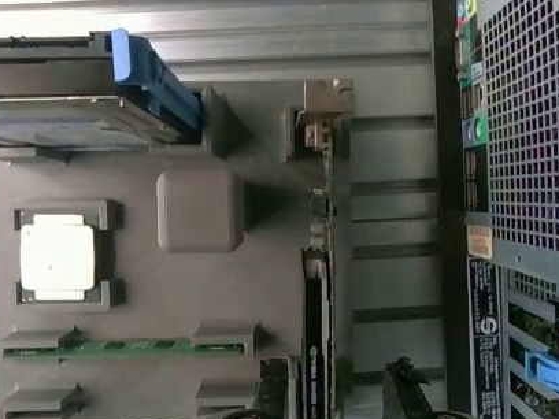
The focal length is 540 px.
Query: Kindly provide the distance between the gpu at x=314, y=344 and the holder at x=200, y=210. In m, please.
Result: 0.101 metres
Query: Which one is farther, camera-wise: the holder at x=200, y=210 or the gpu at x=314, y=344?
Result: the gpu
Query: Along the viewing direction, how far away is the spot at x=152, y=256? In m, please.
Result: 0.333 metres
